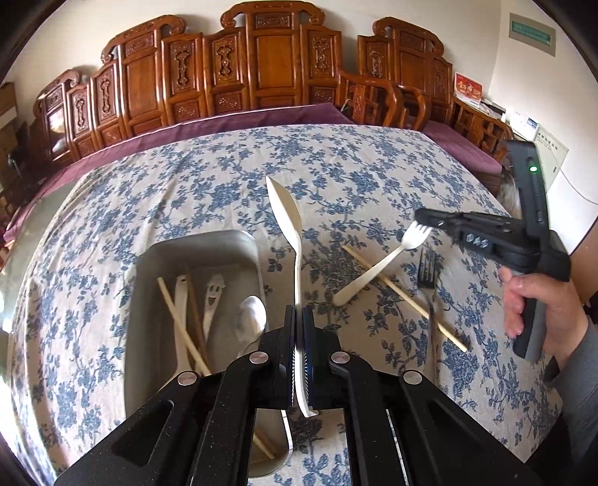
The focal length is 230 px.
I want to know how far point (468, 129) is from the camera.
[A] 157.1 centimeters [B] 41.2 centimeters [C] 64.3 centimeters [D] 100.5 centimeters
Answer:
D
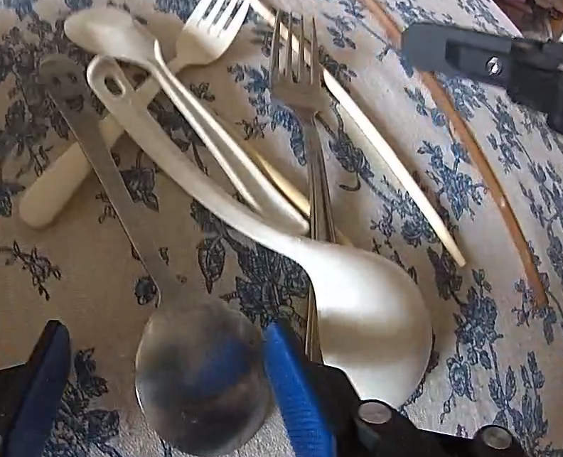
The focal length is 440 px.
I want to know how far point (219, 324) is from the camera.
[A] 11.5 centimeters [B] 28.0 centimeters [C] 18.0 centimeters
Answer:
A
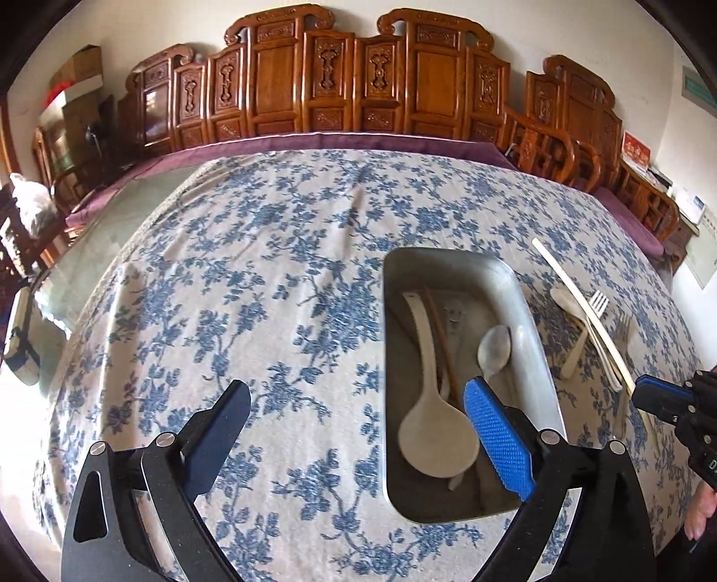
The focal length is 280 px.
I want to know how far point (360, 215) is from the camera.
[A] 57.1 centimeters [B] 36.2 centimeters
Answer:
B
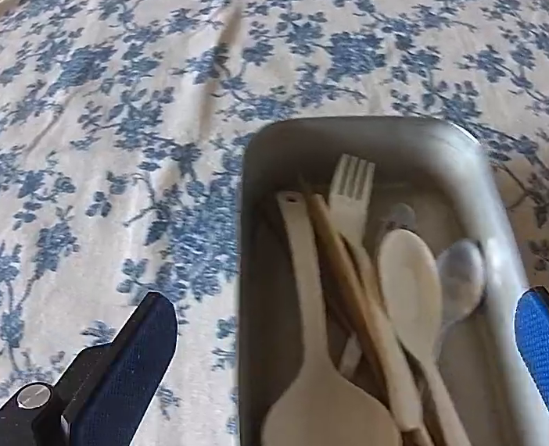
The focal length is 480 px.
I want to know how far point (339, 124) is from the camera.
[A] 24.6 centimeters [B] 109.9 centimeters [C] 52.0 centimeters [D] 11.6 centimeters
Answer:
A
